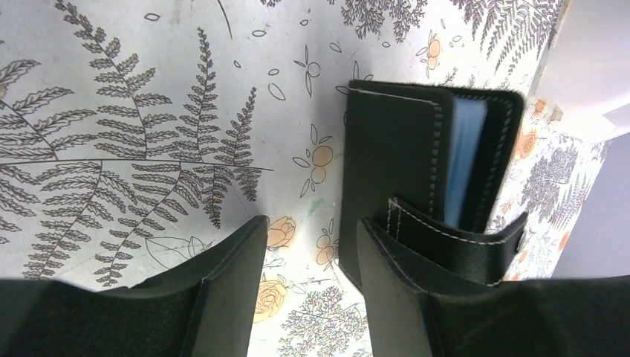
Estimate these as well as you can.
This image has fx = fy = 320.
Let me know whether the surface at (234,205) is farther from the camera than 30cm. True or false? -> False
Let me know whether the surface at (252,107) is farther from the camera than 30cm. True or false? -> False
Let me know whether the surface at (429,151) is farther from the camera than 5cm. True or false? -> True
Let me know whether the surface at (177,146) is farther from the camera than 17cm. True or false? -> False
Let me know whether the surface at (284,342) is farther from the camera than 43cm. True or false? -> False
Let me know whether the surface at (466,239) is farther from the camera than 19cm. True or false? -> False
